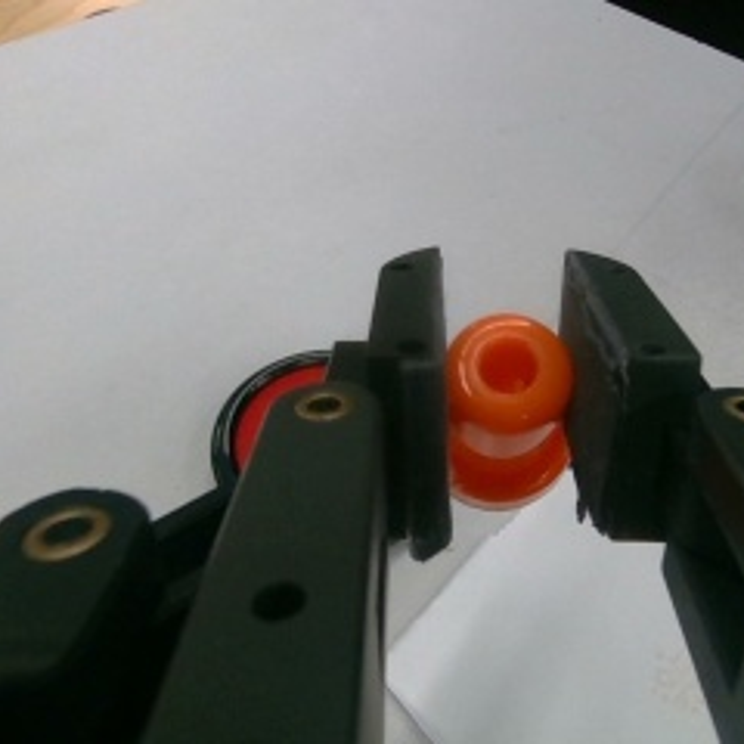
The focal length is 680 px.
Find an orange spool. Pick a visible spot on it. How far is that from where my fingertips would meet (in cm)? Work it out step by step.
Where the fingertips would meet: pixel (485, 343), depth ≈ 10.8 cm
Orange spool: pixel (506, 358), depth ≈ 10.4 cm
Ahead = object depth - fingertip depth = 10.4 - 10.8 = -0.4 cm
Right of the fingertips ≈ 0.3 cm
Down from the fingertips ≈ 0.2 cm
Straight-line distance = sqrt(ahead^2 + right^2 + down^2) = sqrt((-0.4)^2 + 0.3^2 + 0.2^2) = 0.5 cm
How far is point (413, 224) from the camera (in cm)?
28.4
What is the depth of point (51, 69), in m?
0.31
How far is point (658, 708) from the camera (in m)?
0.18
